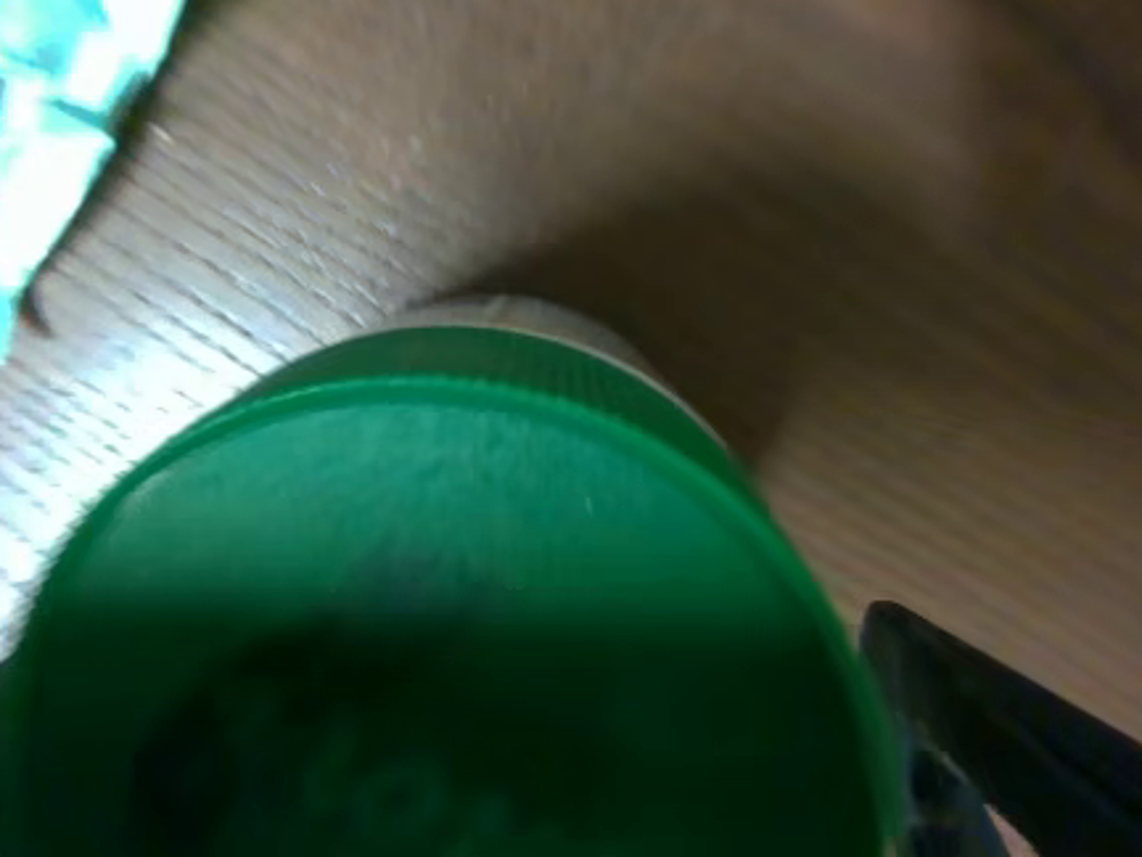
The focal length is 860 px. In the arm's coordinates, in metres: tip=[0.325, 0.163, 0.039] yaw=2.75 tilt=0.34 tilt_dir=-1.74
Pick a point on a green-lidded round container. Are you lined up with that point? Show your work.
Green-lidded round container: pixel (434, 620)
Spot straight below the gripper: (488, 555)
Gap right in the image ≈ 0.000 m
Gap up in the image ≈ 0.021 m (measured parallel to the ground, though from here the point appears below the landing spot)
Image right, in the arm's axes = (cos(yaw), sin(yaw)) = (cos(2.75), sin(2.75)) = (-0.924, 0.382)
Image up, in the arm's axes = (-sin(yaw), cos(yaw)) = (-0.382, -0.924)
Move = gap right × image right + gap up × image up = 0.000 × (-0.924, 0.382) + 0.021 × (-0.382, -0.924) = (-0.008, -0.019) m
Goal = tip + move = (0.325, 0.163) + (-0.008, -0.019) = (0.317, 0.144) m
Distance to move = √((-0.008)² + (-0.019)²) = 0.021 m
Lined up (within 0.02 m)? 0.021 ≥ 0.02, so no
